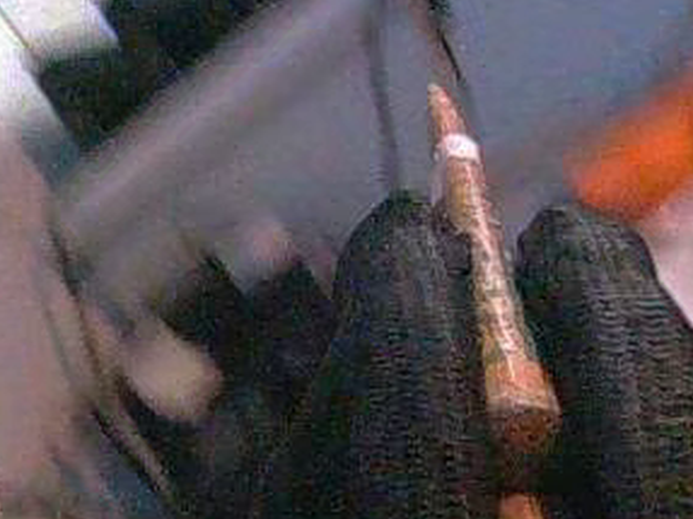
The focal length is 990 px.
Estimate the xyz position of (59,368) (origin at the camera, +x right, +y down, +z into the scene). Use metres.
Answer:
(-0.205, 0.077, 0.727)

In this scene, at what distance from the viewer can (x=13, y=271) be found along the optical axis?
29.24 inches

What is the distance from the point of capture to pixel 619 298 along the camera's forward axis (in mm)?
76

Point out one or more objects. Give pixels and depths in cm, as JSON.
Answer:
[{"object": "thin brown stick", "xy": [486, 305], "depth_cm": 8.2}]

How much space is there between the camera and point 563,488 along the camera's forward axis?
71mm

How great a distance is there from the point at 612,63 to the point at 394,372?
1.734 ft

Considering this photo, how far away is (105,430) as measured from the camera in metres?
0.689

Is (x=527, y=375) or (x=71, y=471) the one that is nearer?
(x=527, y=375)

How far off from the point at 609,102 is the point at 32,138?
0.488 metres

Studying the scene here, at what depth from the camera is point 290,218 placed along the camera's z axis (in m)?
0.695

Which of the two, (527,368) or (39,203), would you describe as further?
(39,203)

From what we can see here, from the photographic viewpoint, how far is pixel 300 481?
0.068m

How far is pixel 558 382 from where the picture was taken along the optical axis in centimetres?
7.5

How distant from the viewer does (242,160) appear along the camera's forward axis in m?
0.691

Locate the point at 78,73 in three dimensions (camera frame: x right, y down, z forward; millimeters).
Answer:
(-206, -144, 764)

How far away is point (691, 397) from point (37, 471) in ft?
2.170

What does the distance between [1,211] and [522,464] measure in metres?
0.746

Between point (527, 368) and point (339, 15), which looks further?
point (339, 15)
